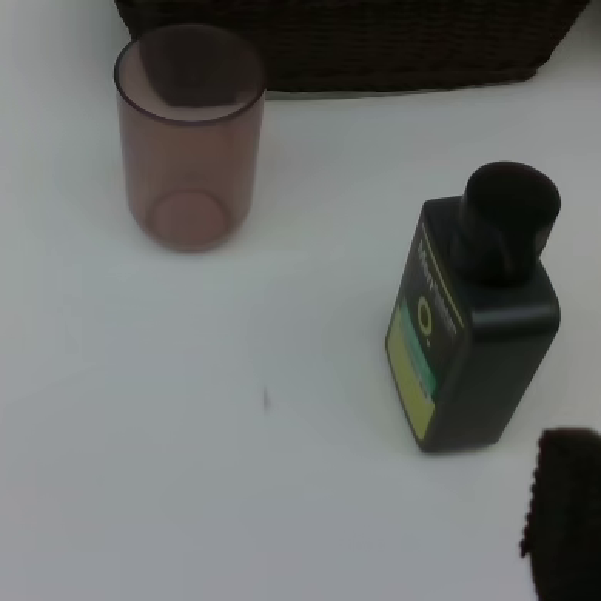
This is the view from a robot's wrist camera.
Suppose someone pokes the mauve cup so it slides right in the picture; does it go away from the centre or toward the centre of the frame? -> toward the centre
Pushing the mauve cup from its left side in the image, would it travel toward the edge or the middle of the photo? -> the middle
